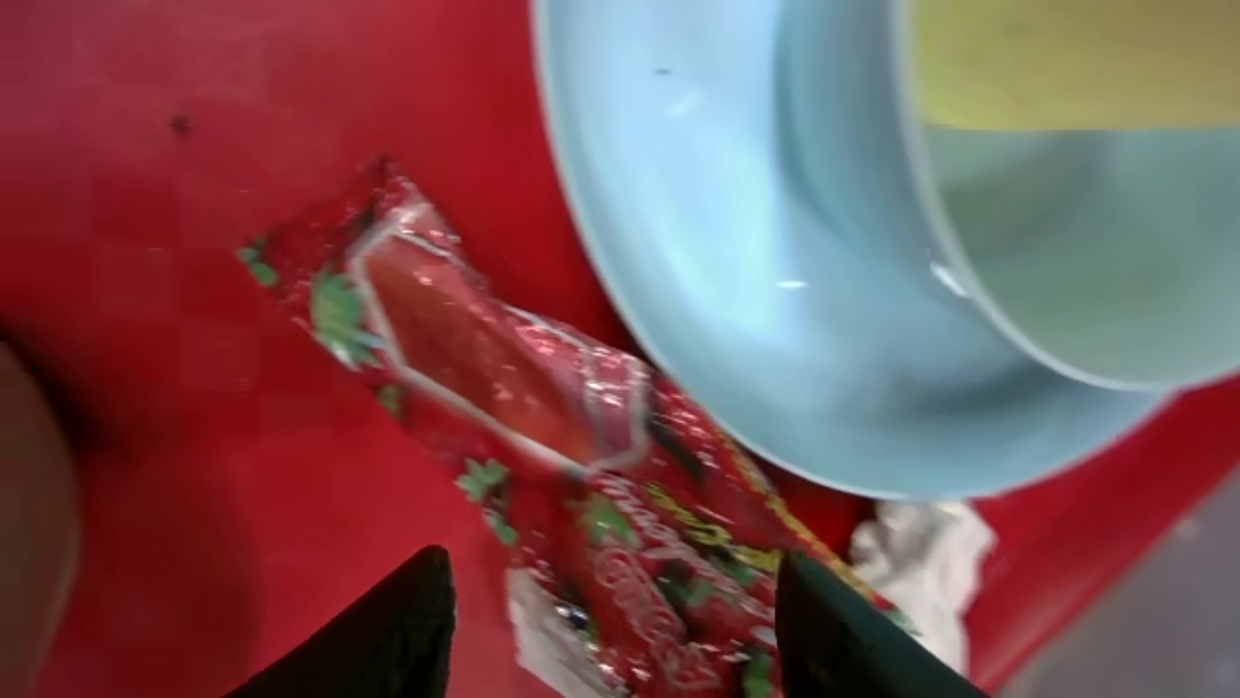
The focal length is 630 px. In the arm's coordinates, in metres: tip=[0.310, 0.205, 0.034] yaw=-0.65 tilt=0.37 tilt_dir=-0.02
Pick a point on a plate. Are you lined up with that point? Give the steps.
Plate: at (824, 348)
Where the gripper would land: (576, 510)
Offset right in the image ≈ 0.061 m
Offset up in the image ≈ 0.024 m
Image right, in the arm's axes = (cos(yaw), sin(yaw)) = (cos(-0.65), sin(-0.65)) = (0.796, -0.605)
Image up, in the arm's axes = (-sin(yaw), cos(yaw)) = (0.605, 0.796)
Move = offset right * image right + offset up * image up = 0.061 * (0.796, -0.605) + 0.024 * (0.605, 0.796) = (0.063, -0.018) m
Goal = tip + move = (0.310, 0.205) + (0.063, -0.018) = (0.373, 0.187) m
Length of the move = sqrt(0.063^2 + (-0.018)^2) = 0.066 m
Lined up (within 0.02 m)? 0.066 >= 0.02, so no
